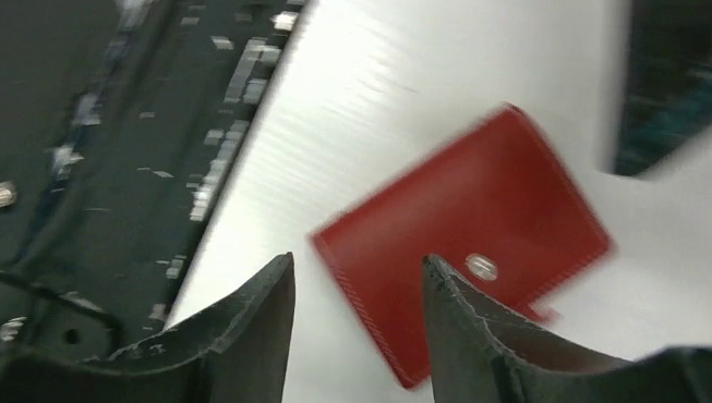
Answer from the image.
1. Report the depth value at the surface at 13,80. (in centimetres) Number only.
19.2
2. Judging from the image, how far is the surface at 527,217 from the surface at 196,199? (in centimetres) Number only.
13.8
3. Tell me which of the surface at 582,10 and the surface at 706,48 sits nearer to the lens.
surface at 706,48
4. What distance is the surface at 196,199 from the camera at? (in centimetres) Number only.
20.2
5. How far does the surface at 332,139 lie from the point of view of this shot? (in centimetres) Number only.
20.9
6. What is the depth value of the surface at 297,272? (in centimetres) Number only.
20.7
